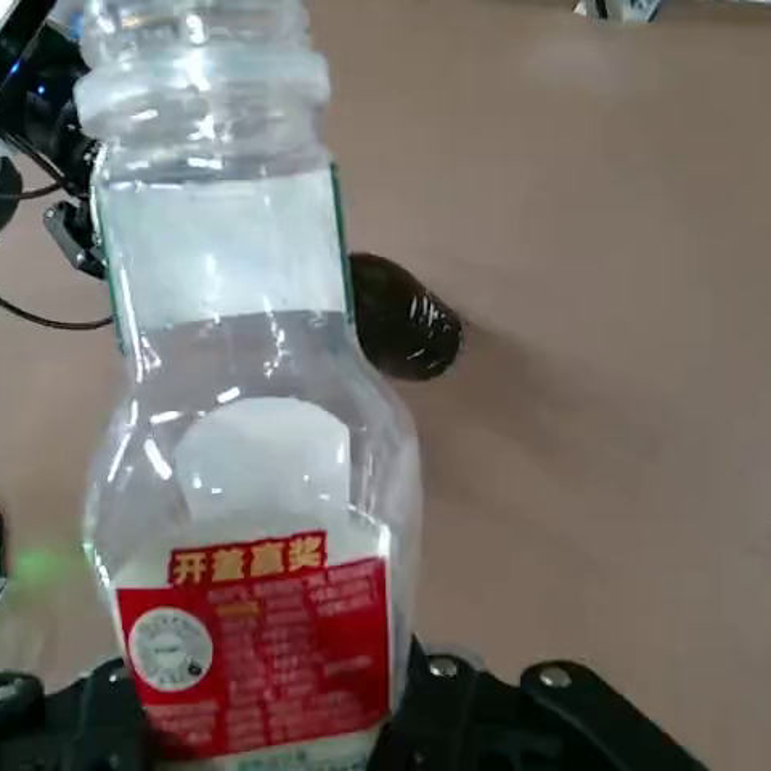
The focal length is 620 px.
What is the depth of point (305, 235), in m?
0.097
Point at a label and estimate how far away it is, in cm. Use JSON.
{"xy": [257, 654], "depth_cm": 8.9}
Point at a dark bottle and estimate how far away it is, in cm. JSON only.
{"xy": [408, 330], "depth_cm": 53.2}
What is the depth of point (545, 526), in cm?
54.7
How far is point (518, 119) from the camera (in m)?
0.639
